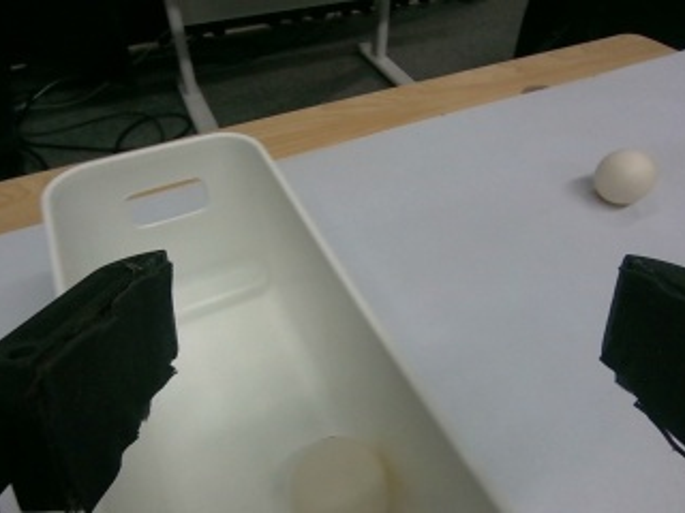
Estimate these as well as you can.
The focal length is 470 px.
| which nearer the point at [262, 116] vs the point at [538, 325] | the point at [538, 325] |
| the point at [367, 33] camera range | 2.137 m |
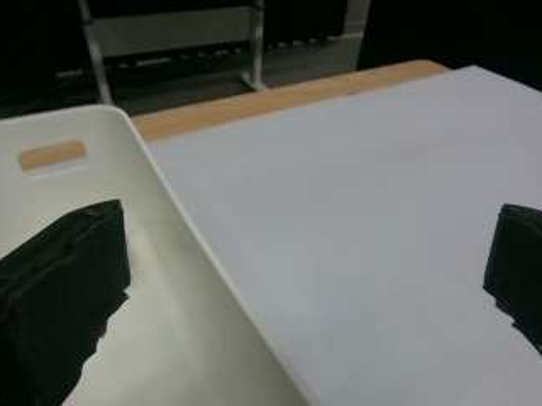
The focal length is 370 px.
| which nearer the point at [161, 105] vs the point at [297, 288] | the point at [297, 288] |
| the point at [339, 60] camera range | 2.399 m |
